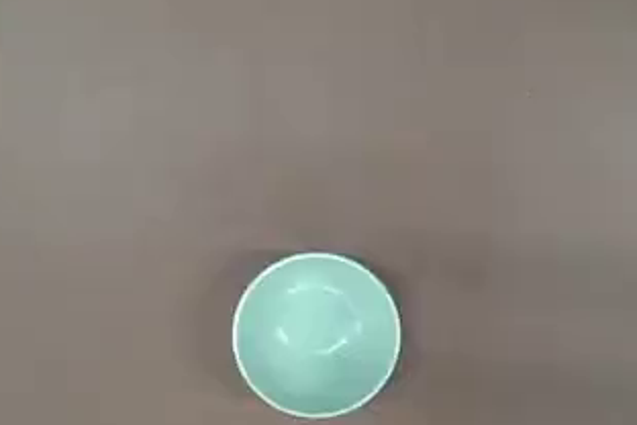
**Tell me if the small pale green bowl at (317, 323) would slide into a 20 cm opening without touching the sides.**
Yes

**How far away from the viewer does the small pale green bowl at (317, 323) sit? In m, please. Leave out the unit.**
0.60

